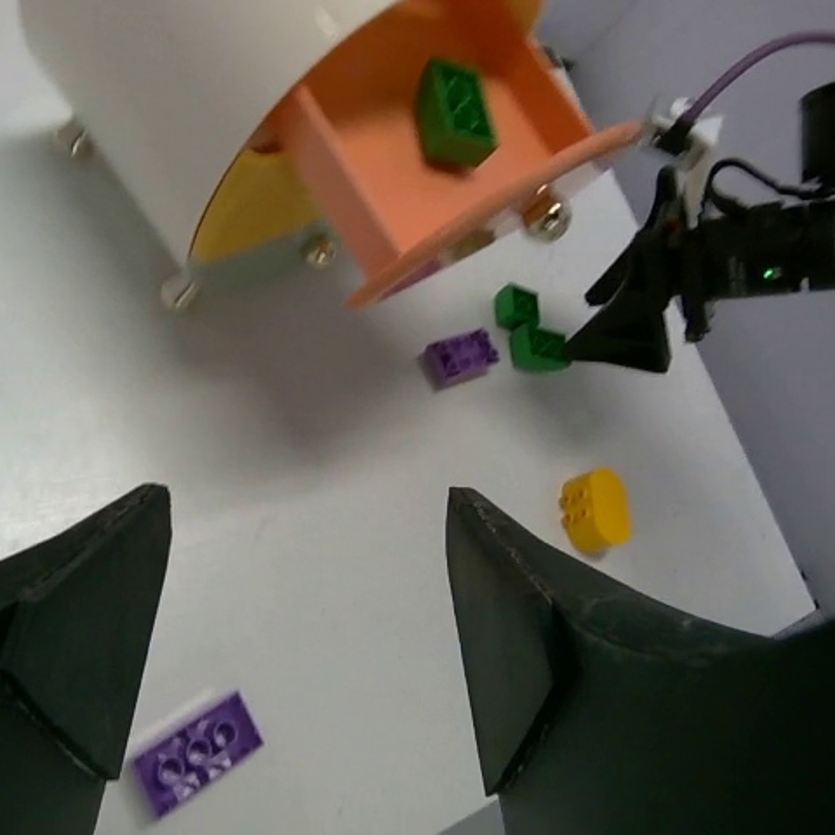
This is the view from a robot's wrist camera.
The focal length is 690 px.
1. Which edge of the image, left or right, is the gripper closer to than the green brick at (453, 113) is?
left
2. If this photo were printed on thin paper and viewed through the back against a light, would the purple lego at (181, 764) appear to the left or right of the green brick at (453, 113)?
right
